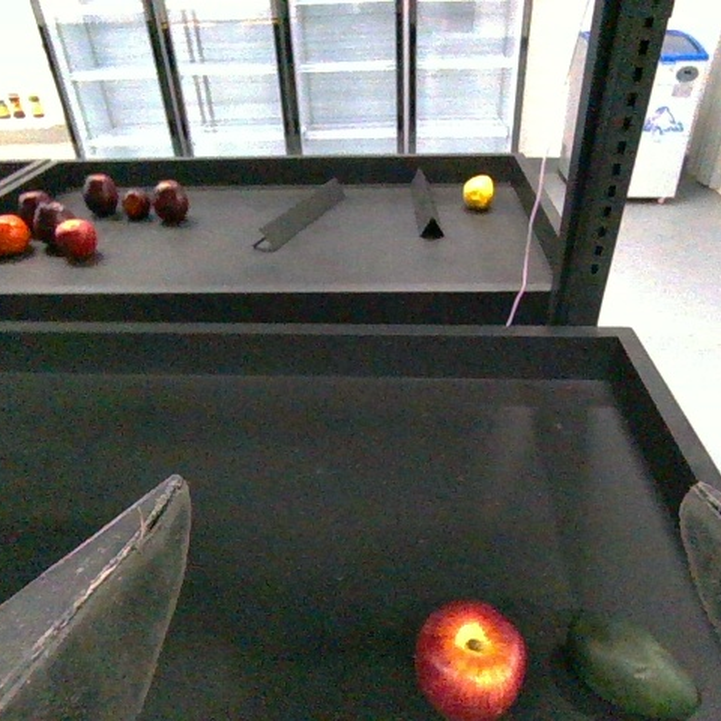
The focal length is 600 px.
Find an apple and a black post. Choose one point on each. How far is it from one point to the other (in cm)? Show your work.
Apple: pixel (470, 652), depth ≈ 42.8 cm
Black post: pixel (628, 30), depth ≈ 59.8 cm
Difference across the image ≈ 57.5 cm
Depth difference = 59.8 - 42.8 = 17.0 cm
Distance = √(difference across the image² + depth difference²) = √(57.5² + 17.0²) = 60.0 cm
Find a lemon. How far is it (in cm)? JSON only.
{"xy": [478, 191], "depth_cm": 130.9}
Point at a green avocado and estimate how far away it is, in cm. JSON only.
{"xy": [618, 660], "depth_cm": 43.7}
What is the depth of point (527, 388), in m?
0.792
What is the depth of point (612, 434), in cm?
71.4
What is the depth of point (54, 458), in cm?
68.5
